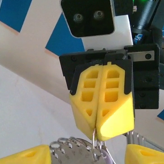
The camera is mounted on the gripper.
* **pixel column 103, row 65 or pixel column 48, row 94 farther away:** pixel column 48, row 94
* **range to pixel column 51, row 84:** 76.7 cm
* **further back: pixel column 86, row 116 or pixel column 111, row 26:** pixel column 111, row 26
* **pixel column 105, row 83 depth from viewpoint:** 14.5 cm
